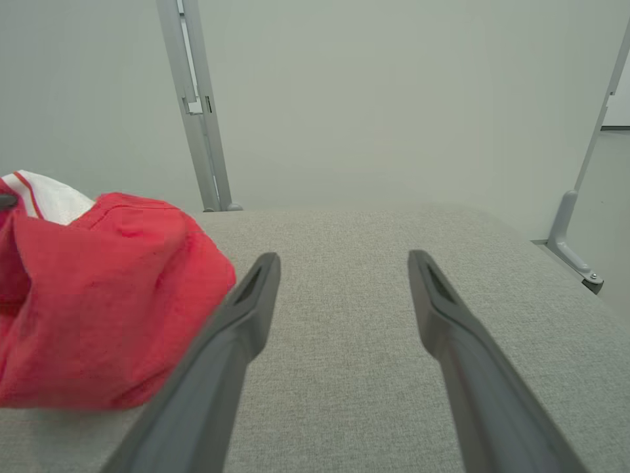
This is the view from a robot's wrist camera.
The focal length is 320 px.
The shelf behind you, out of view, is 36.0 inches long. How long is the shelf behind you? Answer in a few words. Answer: 36.0 inches
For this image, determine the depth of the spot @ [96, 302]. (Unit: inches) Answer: about 7.5 inches
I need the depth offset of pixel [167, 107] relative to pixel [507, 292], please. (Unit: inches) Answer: about 16.4 inches
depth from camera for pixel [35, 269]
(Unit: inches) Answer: about 6.9 inches
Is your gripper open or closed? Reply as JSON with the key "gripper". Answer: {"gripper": "open"}
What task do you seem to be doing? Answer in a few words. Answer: Handling or folding fabric
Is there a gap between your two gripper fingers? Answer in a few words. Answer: Yes, there is.
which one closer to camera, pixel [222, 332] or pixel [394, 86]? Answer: pixel [222, 332]
